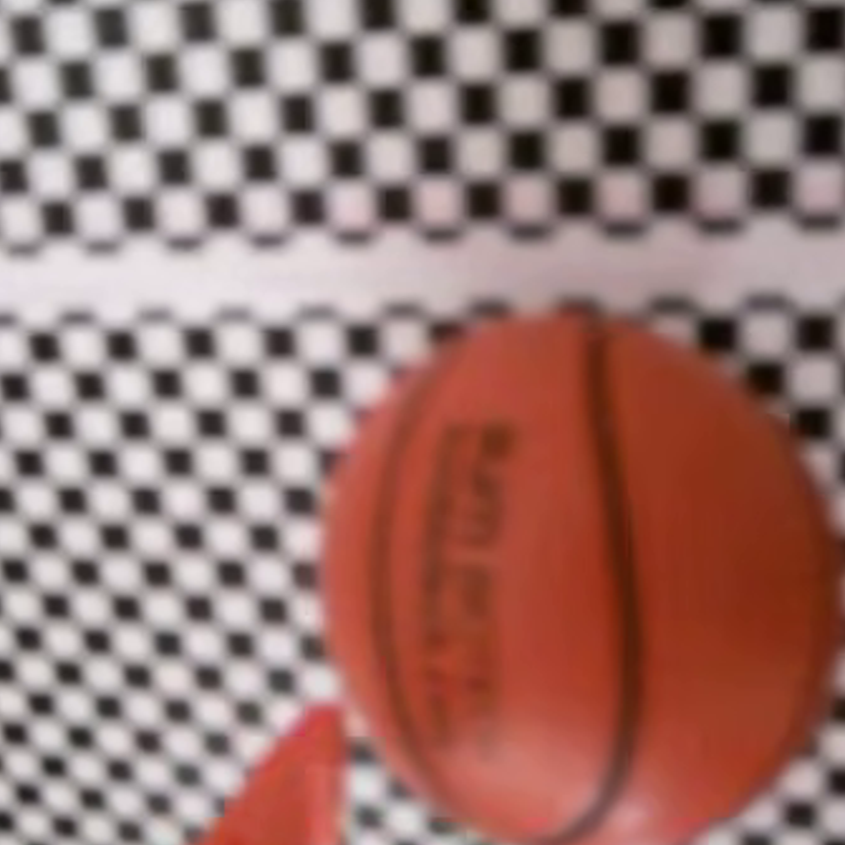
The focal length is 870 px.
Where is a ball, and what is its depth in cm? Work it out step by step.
Location: (583, 583)
Endpoints: (389, 398), (773, 781)
Size in pixels = sqrt((773 - 389)^2 + (781 - 398)^2) = 542 px
True size: about 5.1 cm
Distance = focal length * true size / size in pixels = 870 * 5.1 / 542 = 8.2 cm
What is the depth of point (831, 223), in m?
0.12
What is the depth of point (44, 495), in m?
0.14
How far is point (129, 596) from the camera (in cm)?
14.8
